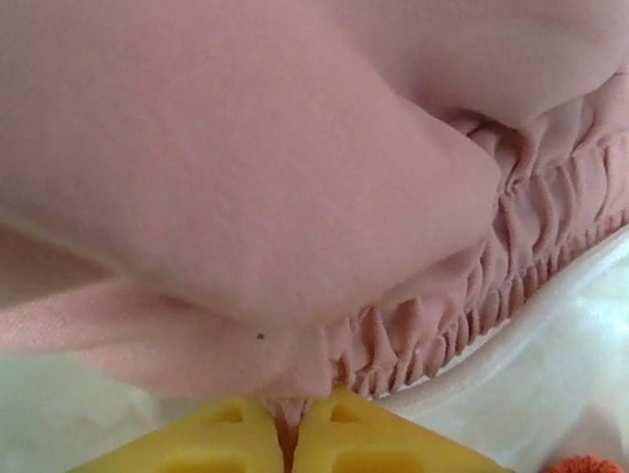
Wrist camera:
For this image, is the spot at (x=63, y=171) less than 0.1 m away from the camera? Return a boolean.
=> true
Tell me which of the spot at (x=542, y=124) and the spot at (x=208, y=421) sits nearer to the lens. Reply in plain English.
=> That's the spot at (x=208, y=421).
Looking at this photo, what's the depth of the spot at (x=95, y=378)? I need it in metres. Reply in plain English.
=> The spot at (x=95, y=378) sits about 0.087 m away.
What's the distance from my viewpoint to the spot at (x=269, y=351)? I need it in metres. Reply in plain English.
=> The spot at (x=269, y=351) sits about 0.085 m away.
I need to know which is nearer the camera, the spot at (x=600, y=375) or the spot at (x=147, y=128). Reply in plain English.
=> Looks like the spot at (x=147, y=128).
